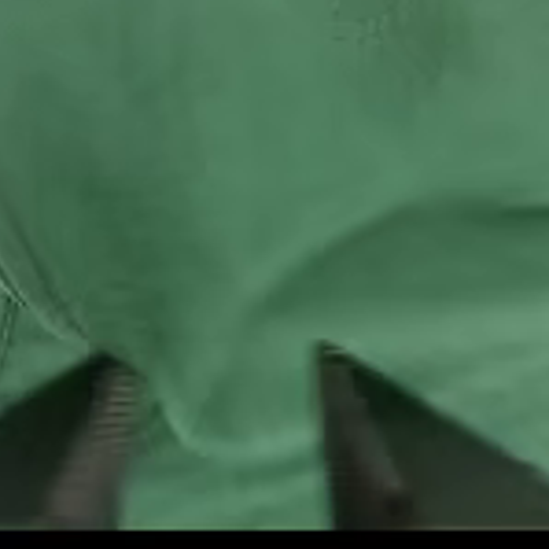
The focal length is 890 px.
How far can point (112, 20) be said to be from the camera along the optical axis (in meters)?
0.20

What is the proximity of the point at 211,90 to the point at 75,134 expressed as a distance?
0.04m

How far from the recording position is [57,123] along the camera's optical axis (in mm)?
202

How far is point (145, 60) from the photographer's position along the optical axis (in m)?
0.20

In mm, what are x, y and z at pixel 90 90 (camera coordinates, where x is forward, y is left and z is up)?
(201, 42, 43)

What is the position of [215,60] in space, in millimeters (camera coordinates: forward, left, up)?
(210, 14, 51)

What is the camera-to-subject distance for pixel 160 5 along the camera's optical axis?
0.652 ft

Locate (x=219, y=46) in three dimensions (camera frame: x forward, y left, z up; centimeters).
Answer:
(20.9, 1.3, 5.5)

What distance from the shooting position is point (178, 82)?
0.684ft

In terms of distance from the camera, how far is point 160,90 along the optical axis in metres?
0.21

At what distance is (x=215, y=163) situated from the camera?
222 millimetres

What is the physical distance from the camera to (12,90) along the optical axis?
19.5 centimetres

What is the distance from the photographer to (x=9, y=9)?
0.19 meters
